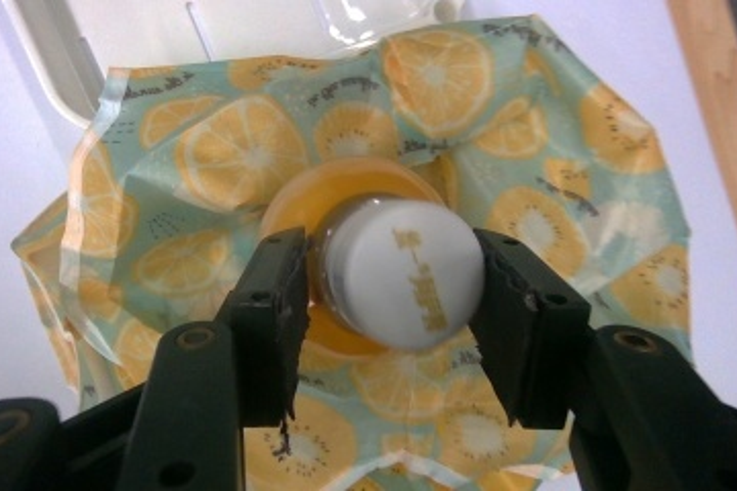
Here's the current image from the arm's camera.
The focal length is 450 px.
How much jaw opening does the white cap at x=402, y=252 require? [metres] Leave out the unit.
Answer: 0.031
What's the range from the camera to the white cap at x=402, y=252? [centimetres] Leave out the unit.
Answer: 8.6
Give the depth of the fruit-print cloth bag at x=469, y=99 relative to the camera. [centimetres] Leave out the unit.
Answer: 19.3
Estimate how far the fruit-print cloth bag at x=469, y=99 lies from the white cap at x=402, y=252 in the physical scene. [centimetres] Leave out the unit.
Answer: 13.2
